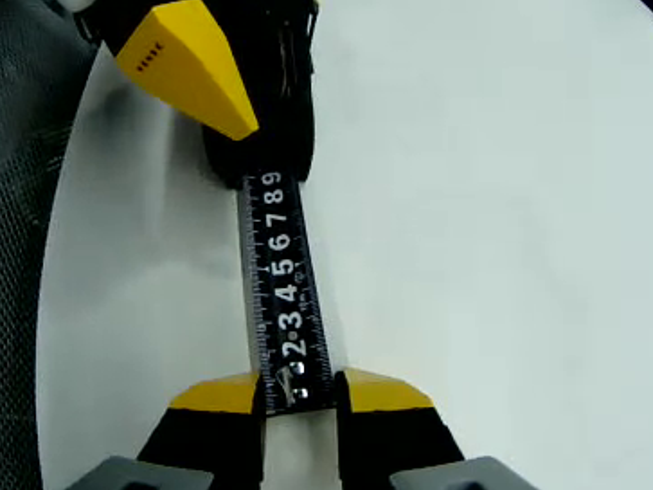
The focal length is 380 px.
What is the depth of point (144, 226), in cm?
16.3
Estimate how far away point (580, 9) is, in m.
0.239
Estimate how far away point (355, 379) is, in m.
0.100
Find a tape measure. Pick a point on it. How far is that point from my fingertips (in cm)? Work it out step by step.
Where the fingertips would meet: pixel (301, 369), depth ≈ 12.5 cm
Tape measure: pixel (285, 319), depth ≈ 12.5 cm
Ahead = object depth − fingertip depth = 12.5 − 12.5 = 0.0 cm
Right of the fingertips ≈ -0.6 cm
Down from the fingertips ≈ -1.9 cm
Distance = √(ahead² + right² + down²) = √(0.0² + (-0.6)² + (-1.9)²) = 2.0 cm
